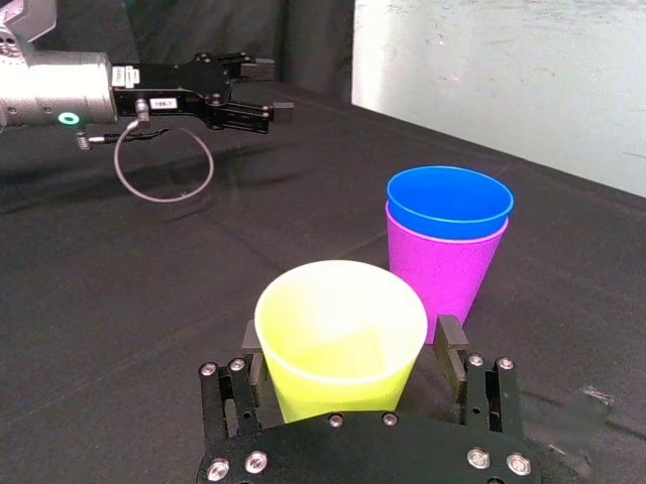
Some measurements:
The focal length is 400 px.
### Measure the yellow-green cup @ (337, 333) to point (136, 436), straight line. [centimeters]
11.3

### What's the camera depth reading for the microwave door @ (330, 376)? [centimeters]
no microwave door in this image

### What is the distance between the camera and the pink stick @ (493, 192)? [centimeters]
pink stick not visible

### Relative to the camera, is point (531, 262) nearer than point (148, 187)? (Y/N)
Y

